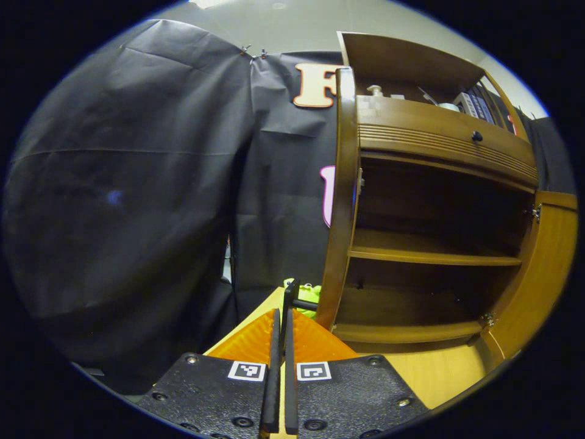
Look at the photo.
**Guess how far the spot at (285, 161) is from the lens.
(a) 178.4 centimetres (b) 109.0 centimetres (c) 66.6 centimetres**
c

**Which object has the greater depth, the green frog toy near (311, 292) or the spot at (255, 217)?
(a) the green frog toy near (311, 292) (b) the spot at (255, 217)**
b

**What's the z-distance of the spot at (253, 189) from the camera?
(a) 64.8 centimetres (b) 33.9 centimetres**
a

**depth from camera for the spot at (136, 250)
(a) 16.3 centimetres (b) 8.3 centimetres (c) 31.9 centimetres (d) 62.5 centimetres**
c

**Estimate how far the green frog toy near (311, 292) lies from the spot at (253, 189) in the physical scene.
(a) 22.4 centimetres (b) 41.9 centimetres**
b

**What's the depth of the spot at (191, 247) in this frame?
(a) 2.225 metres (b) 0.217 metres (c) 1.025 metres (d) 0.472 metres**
d

